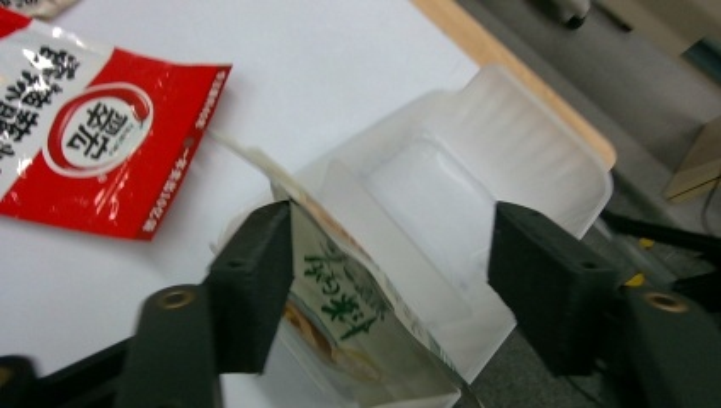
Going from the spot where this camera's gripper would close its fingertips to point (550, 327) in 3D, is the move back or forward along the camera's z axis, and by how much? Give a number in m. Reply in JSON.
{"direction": "back", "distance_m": 0.037}

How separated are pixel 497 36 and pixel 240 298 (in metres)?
1.673

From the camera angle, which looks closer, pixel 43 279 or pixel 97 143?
pixel 43 279

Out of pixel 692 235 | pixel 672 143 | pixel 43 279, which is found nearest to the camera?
pixel 43 279

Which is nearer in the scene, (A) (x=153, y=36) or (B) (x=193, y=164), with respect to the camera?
(B) (x=193, y=164)

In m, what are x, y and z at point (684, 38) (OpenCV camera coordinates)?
(0.936, -0.477, 1.060)

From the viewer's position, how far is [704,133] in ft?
4.884

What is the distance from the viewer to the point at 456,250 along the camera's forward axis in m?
0.301

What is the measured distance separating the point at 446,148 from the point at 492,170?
0.045 m

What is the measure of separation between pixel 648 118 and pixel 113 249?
6.126 feet

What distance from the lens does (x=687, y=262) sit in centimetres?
118.6

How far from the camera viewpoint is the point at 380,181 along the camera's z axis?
1.014 feet

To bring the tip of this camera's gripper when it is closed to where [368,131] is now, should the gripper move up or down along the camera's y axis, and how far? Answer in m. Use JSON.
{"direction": "up", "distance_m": 0.068}

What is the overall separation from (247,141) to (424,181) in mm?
151

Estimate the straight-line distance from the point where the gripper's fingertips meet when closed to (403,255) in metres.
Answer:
0.176

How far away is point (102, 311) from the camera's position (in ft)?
0.716

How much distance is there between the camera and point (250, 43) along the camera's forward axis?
0.339 m

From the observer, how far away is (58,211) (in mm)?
230

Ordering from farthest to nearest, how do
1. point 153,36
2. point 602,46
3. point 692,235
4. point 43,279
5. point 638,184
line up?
point 602,46
point 638,184
point 692,235
point 153,36
point 43,279

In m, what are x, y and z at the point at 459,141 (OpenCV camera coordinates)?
(0.091, -0.056, 0.334)

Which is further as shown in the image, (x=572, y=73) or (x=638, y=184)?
(x=572, y=73)

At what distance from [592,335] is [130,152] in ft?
0.932

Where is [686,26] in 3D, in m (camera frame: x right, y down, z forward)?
(0.927, -0.504, 1.045)

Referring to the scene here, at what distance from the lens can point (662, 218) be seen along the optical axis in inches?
49.68

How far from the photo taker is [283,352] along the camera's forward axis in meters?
0.236

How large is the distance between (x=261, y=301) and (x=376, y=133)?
26.7 centimetres

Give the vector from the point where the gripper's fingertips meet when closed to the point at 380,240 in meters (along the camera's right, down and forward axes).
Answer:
(0.007, 0.022, 0.171)
